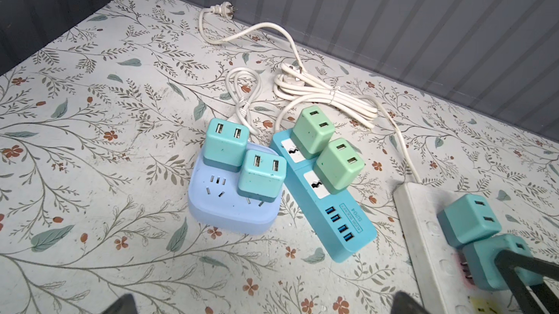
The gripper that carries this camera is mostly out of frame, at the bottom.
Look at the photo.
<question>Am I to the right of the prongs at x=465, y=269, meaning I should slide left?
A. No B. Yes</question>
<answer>A</answer>
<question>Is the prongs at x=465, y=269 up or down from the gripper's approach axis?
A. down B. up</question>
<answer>A</answer>
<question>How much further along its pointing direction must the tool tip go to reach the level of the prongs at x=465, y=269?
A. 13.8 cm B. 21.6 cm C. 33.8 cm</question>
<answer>A</answer>
